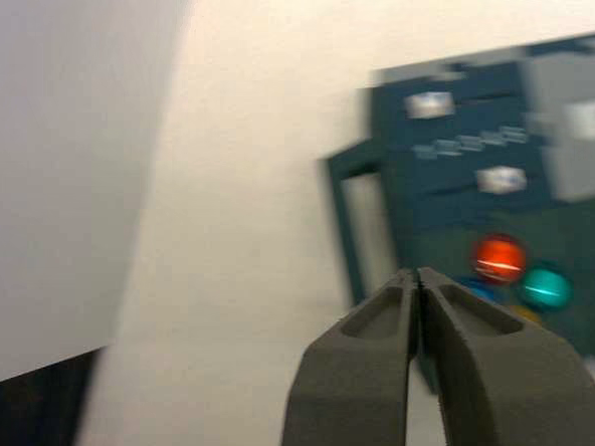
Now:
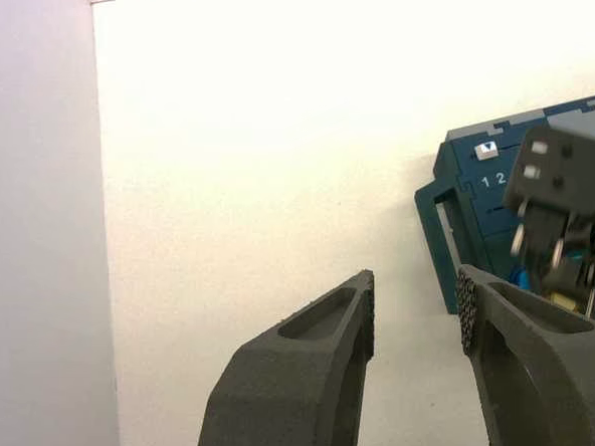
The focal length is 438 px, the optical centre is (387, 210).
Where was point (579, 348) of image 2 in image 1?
on the gripper
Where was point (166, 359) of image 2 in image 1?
[225, 179]
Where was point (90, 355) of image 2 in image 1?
[142, 134]
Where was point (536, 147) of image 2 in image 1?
moved
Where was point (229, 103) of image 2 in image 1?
out of view
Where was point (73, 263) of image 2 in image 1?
[159, 11]
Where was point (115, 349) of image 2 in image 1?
[168, 143]
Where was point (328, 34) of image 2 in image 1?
out of view
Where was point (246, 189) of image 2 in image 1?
[391, 17]
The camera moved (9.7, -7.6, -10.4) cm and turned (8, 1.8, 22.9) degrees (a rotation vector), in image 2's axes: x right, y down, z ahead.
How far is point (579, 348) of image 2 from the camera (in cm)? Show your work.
Same point in image 1: it moves with the camera, so can't triangulate
Depth by eye ≈ 8.1 cm
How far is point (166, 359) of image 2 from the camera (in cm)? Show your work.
Same point in image 1: (225, 179)
Lens distortion: small
Corrected for the turn = (225, 179) rotated by (-8, -1.8, -22.9) degrees = (221, 308)
Parallax in x = 221 − 166 = 55 px
Pixels from centre = 221 − 387 = -166 px
Depth = (focal length × move right − pixels from centre × move ahead) / parallax = (438 × 9.7 − (-166) × (-10.4)) / 55 = (4248.6 − 1726.4) / 55 = 2522.2 / 55 = 45.9 cm
